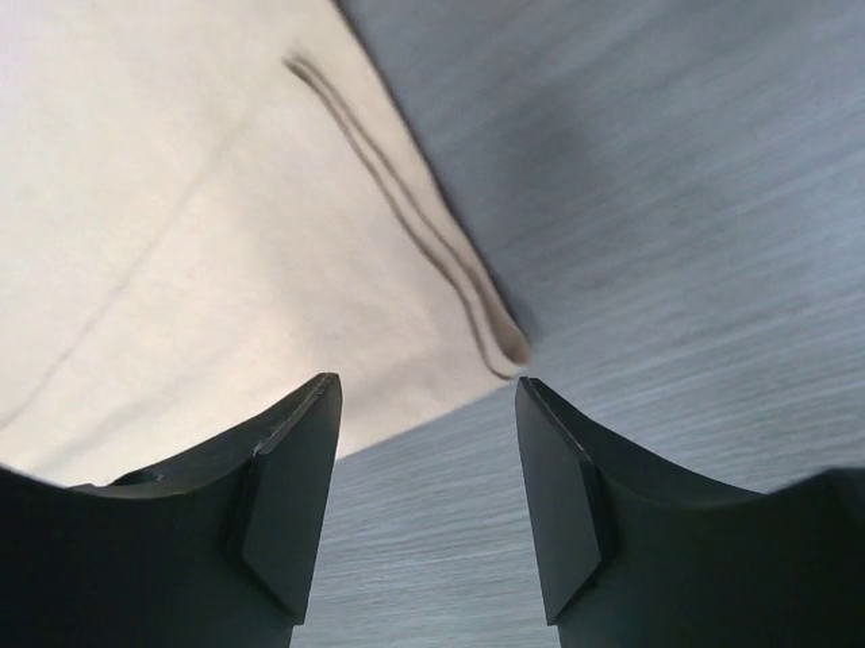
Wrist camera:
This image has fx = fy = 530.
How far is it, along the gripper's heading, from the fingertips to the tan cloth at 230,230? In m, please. 0.103 m
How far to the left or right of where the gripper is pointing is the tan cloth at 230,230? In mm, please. left: 90 mm
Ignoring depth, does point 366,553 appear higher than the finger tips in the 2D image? no
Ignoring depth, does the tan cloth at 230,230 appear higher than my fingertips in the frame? yes
